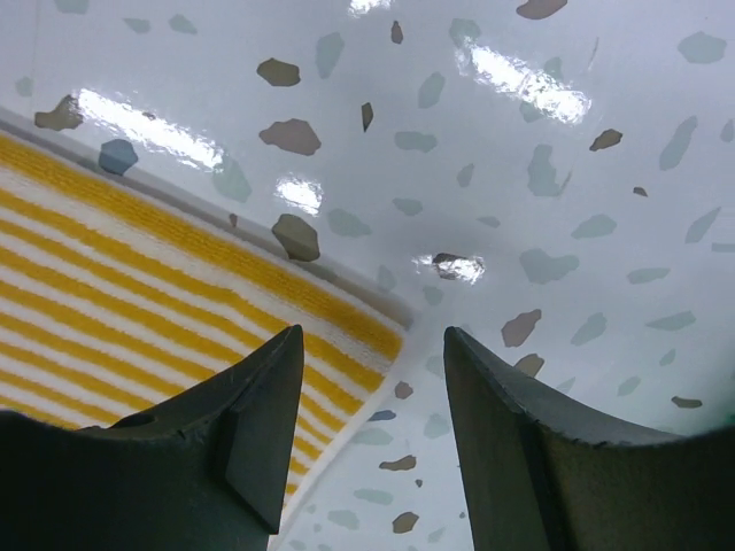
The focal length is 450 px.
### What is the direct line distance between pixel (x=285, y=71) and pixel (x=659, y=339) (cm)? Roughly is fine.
18 cm.

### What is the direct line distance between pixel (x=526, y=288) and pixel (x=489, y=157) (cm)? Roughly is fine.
5 cm.

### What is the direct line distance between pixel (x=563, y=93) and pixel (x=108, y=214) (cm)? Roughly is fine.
16 cm.

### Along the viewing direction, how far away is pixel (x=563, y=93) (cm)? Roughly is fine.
14 cm.

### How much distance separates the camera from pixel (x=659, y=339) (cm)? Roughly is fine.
19 cm.

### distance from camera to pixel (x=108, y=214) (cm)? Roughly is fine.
16 cm.

